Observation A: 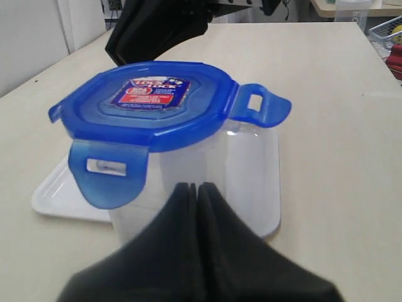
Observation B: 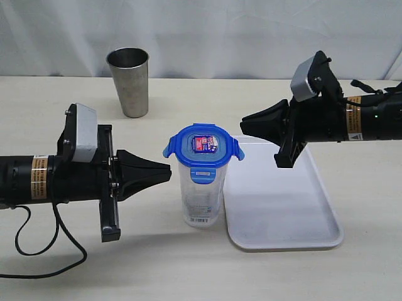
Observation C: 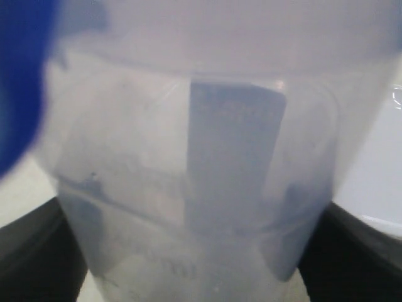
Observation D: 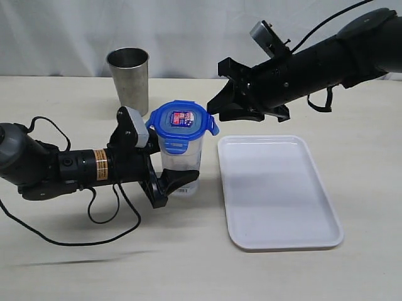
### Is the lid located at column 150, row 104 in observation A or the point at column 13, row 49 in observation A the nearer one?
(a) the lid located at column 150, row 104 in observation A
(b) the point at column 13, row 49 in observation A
a

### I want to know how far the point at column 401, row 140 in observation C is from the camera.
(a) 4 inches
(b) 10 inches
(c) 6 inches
b

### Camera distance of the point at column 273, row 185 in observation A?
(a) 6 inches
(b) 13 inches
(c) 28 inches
b

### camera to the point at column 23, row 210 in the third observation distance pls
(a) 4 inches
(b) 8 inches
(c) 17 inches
b

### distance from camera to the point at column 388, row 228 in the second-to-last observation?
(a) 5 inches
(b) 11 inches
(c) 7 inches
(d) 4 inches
c

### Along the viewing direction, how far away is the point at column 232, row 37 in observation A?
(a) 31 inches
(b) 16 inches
a

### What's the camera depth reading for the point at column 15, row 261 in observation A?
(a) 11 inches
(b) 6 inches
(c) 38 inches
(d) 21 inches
a

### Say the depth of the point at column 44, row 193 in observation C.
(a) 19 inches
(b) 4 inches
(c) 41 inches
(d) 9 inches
d

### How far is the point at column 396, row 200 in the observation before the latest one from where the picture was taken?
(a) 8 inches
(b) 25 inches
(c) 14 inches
a

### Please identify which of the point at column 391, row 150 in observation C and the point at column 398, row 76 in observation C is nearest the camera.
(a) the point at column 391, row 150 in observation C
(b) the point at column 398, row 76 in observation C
a

